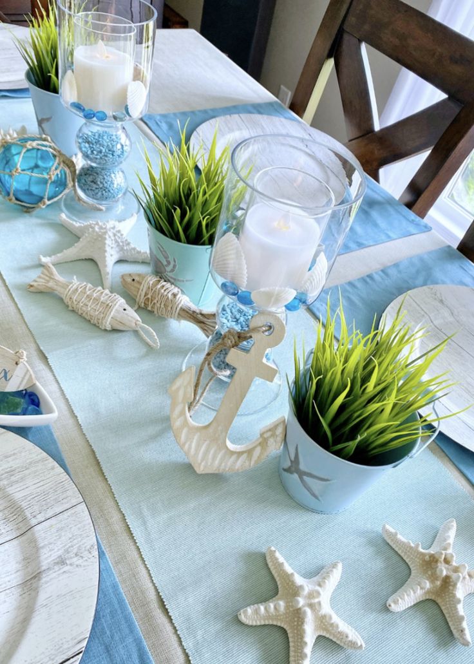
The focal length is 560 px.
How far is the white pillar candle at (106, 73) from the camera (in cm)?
70.8
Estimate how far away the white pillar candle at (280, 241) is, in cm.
51.5
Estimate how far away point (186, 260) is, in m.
0.679
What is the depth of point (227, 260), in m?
0.534
